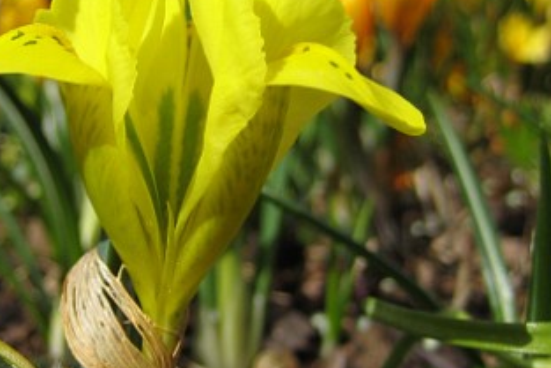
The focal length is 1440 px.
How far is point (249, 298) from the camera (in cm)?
36.4
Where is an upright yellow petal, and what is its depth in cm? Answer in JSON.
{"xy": [224, 41], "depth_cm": 19.4}
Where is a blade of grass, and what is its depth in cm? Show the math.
Pixel: (479, 220)
Endpoints: (435, 97), (511, 319)
Span in the image = sqrt((511 - 435)^2 + (319 - 97)^2) = 235 px
Physical span ≈ 4.4 cm
Distance from the camera = focal length * physical span / span in the image = 1440 * 4.4 / 235 = 27.0 cm
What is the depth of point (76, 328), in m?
0.199
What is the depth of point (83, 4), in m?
0.205
